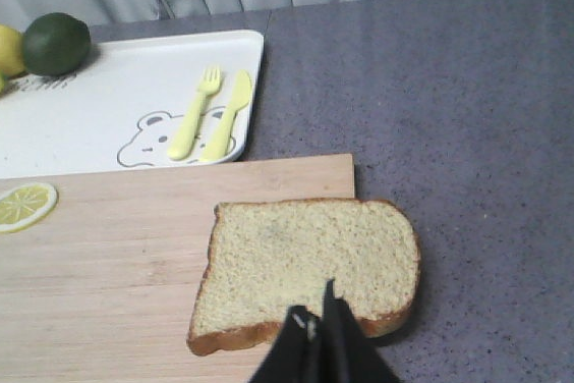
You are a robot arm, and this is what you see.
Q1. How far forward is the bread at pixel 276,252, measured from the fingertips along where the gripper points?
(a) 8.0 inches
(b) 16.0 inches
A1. (a)

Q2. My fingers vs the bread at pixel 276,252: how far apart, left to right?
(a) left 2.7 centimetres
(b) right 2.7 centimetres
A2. (a)

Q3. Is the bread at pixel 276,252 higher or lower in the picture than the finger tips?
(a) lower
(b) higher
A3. (b)

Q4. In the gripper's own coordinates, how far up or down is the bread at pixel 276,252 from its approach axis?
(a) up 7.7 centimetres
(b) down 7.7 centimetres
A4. (b)

